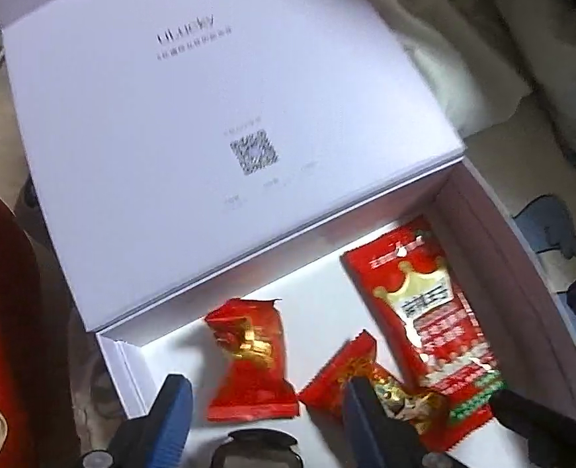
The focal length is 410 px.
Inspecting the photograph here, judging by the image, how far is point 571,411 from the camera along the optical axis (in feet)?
0.597

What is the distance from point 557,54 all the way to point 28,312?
0.601 metres

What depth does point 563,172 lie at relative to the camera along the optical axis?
283mm

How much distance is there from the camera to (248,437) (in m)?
0.182

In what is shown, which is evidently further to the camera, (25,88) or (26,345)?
(26,345)

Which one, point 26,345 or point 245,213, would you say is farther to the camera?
point 26,345

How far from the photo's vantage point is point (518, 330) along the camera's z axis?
8.26 inches

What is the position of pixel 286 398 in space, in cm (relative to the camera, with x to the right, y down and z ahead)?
(0.0, 8.1, 19.0)

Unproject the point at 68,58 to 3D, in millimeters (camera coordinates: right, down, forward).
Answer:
(-113, -96, 178)

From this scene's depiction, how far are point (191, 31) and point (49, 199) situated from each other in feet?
0.352

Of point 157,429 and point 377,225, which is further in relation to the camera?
point 377,225

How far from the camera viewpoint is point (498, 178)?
0.896ft

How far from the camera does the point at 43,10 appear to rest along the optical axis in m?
0.187

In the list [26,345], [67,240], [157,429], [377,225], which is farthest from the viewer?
[26,345]

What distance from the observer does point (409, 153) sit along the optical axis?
18.0 cm

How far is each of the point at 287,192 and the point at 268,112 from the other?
3.9 cm

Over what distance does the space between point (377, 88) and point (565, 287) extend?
0.665 ft

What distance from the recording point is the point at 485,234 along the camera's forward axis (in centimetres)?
21.1

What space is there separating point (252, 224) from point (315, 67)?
8.3 centimetres

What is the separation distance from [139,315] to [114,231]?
0.039 metres

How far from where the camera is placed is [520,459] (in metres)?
0.196

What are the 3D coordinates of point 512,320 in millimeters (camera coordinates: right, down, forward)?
(135, 48, 212)

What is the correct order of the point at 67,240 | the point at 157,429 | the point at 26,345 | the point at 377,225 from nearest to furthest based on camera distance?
the point at 157,429, the point at 67,240, the point at 377,225, the point at 26,345
